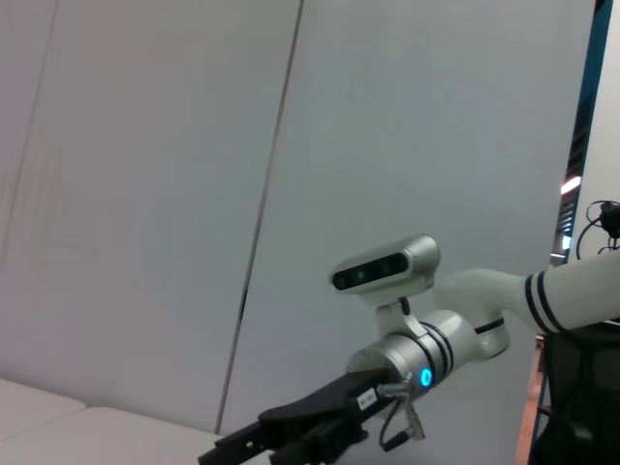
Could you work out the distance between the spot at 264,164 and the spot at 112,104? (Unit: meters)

0.260 m

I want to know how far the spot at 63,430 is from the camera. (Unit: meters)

0.730 m

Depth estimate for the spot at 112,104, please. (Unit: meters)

0.912 m

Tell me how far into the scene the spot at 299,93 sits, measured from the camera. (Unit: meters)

0.866 m

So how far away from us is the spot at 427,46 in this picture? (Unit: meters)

0.841 m

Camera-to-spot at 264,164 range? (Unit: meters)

0.864 m

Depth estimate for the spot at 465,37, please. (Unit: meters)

0.833 m

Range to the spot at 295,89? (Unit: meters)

0.867 m

